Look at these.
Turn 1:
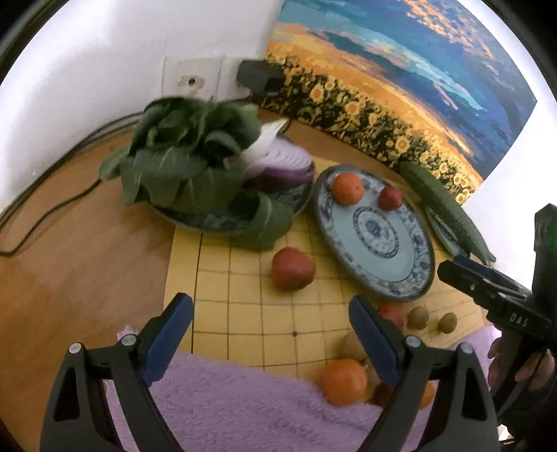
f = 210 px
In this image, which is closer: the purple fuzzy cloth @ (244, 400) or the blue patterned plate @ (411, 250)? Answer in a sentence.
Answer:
Pretty sure it's the purple fuzzy cloth.
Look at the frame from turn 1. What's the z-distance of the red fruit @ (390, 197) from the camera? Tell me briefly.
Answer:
Somewhere near 223 millimetres.
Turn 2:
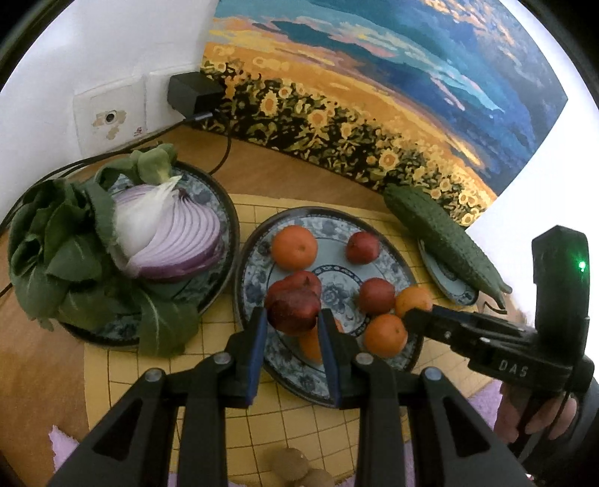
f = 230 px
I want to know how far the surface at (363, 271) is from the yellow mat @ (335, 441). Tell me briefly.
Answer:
approx 153 millimetres
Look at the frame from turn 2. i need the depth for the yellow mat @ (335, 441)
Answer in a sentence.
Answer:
I'd say 125 millimetres.
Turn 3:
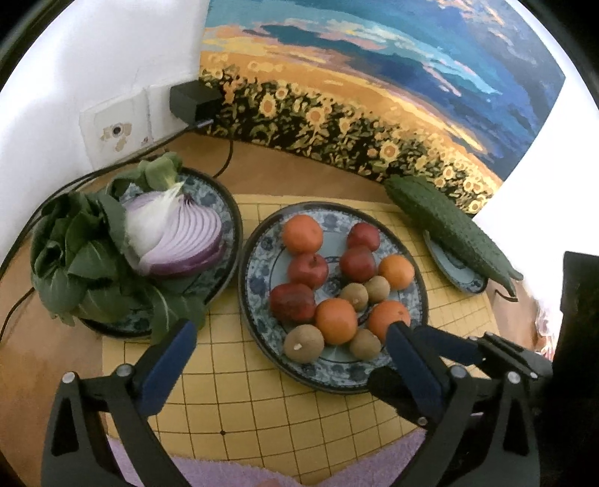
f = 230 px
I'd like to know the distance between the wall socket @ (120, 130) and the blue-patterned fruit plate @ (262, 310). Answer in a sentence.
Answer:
It comes to 268 millimetres.
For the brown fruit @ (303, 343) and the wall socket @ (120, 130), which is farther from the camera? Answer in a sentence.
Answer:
That would be the wall socket.
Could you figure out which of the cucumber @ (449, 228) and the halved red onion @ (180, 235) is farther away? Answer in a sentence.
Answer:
The cucumber lies farther out.
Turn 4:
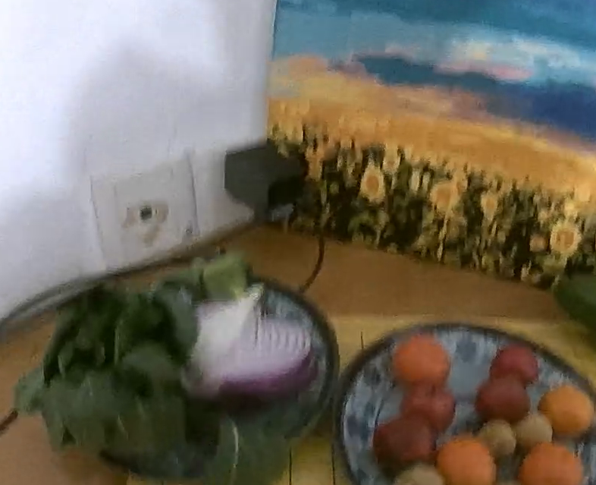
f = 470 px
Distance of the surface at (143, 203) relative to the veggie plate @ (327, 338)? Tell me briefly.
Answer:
Straight line: 200 millimetres.
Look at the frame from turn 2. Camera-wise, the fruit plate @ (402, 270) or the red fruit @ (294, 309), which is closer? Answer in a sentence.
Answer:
I'd say the red fruit.
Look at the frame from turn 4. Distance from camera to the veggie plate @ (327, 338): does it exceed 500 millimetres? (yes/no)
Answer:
no
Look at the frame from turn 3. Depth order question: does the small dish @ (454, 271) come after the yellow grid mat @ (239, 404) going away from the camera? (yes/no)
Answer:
yes
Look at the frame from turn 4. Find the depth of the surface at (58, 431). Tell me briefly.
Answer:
Maybe 201 millimetres.
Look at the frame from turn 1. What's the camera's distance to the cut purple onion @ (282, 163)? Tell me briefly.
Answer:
Roughly 153 millimetres.
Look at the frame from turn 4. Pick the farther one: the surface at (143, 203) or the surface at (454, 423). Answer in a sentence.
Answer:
My answer is the surface at (143, 203).
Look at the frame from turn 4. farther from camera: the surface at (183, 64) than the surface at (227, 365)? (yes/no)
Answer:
yes
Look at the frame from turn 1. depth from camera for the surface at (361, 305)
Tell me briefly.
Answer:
Maybe 93 millimetres.
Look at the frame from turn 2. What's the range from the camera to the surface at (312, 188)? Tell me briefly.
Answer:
Maybe 270 millimetres.
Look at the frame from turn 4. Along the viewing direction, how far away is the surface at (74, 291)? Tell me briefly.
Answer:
Around 353 millimetres.
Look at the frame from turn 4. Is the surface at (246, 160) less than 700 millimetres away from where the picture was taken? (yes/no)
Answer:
yes
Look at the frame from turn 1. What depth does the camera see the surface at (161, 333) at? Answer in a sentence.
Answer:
The depth is 72 millimetres.
